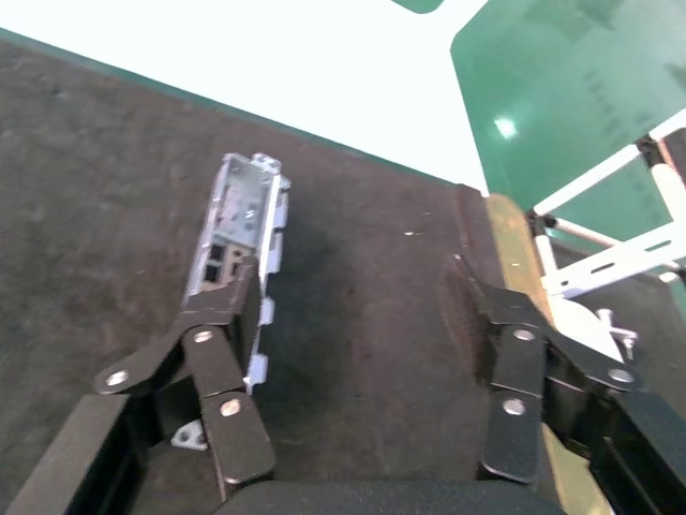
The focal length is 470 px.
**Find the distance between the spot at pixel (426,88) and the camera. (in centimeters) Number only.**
55.6

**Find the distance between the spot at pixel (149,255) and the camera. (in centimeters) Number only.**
19.2

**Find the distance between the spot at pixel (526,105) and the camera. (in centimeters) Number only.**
175.7

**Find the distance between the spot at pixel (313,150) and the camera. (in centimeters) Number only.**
27.1

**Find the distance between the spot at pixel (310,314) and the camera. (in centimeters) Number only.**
22.1

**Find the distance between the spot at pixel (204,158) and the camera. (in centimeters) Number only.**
23.0

